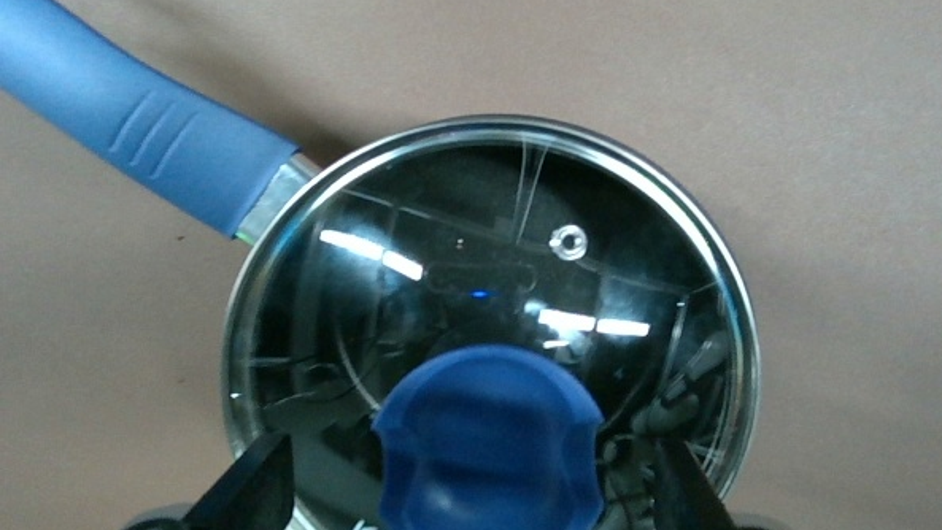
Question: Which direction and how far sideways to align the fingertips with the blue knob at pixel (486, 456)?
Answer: Right by 0.004 m.

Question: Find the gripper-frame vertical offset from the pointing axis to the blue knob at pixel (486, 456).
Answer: Up by 0.010 m.

